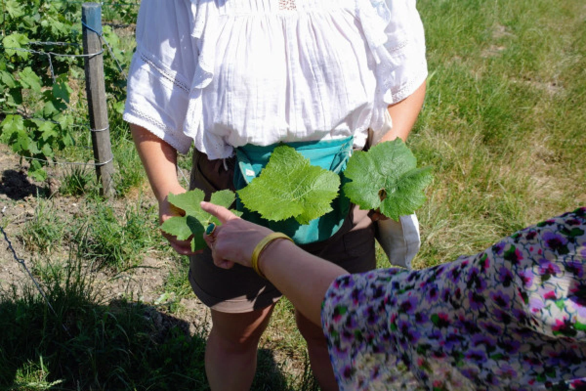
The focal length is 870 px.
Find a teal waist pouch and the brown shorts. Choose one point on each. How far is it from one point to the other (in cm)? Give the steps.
Teal waist pouch: pixel (317, 157), depth ≈ 163.5 cm
Brown shorts: pixel (245, 279), depth ≈ 172.1 cm
Difference in the image plane ≈ 27.6 cm
Depth difference = 172.1 − 163.5 = 8.6 cm
Straight-line distance = √(difference in the image plane² + depth difference²) = √(27.6² + 8.6²) = 28.9 cm
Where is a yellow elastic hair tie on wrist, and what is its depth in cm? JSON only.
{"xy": [261, 248], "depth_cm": 142.2}
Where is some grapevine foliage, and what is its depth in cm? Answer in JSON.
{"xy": [290, 188], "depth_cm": 160.6}
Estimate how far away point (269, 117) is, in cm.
156.5
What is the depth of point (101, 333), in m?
2.239
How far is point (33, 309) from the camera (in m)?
2.231
